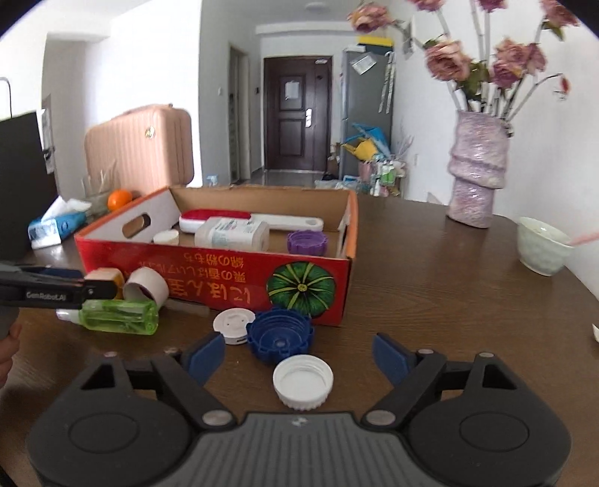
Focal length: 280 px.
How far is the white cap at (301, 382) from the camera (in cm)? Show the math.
Physical span ≈ 4.1 cm
Edge pixels: (272, 382), (333, 382)
Apparent span = 333 - 272 = 61 px
Depth = focal length * physical span / apparent span = 280 * 4.1 / 61 = 18.8 cm
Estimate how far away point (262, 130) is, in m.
4.394
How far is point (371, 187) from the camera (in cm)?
216.9
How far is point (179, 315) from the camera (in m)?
0.255
